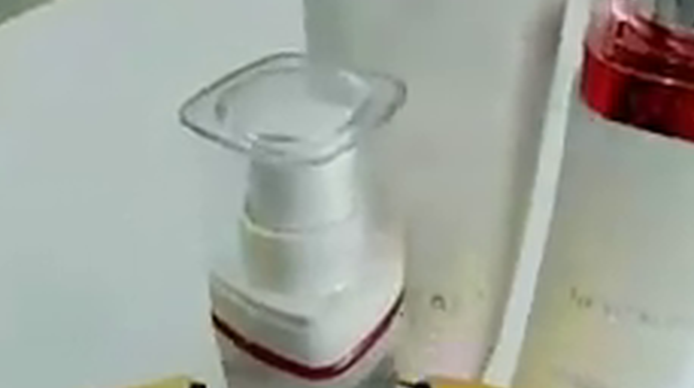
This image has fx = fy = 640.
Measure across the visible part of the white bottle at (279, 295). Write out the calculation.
Physical span ≈ 3.0 cm
Edges: (210, 295), (401, 295)
Span in the image = 401 − 210 = 191 px
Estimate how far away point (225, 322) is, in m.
0.099
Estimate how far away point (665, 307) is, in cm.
9.0
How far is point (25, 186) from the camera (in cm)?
28.5
